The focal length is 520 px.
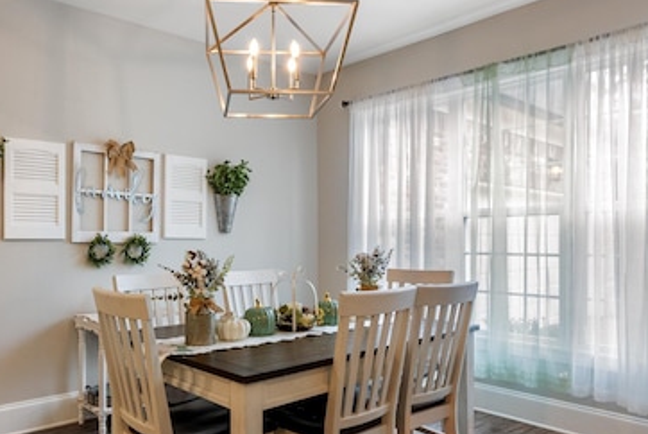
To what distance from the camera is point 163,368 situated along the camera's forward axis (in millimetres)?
2080

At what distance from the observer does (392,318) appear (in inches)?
83.6

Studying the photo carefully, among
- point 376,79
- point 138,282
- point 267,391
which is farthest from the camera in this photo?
point 376,79

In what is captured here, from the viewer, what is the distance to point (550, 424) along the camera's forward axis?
11.8ft

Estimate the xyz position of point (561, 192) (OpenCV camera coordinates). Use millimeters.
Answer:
(1493, -152, 3559)

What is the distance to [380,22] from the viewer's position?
4.08m

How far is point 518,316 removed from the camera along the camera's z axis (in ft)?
12.3

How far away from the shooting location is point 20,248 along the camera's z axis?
3.21 metres

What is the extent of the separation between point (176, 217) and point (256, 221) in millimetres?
819

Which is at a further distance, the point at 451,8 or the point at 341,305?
the point at 451,8

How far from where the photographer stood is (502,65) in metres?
3.87

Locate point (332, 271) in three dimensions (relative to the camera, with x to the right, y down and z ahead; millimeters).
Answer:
(53, 517, 4968)

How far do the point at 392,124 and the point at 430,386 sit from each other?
2.56 metres

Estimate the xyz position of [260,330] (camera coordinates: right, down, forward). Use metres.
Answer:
(-0.31, 0.53, 2.42)

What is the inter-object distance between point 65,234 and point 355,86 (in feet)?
9.27

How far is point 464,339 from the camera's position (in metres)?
2.56

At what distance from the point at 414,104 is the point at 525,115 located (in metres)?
0.90

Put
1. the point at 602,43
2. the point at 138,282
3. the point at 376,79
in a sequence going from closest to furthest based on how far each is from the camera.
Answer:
the point at 138,282, the point at 602,43, the point at 376,79

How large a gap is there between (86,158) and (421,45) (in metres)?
2.77

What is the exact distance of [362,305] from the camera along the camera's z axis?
6.36 feet

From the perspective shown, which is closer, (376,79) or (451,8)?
(451,8)

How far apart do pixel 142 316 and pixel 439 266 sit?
2.83m
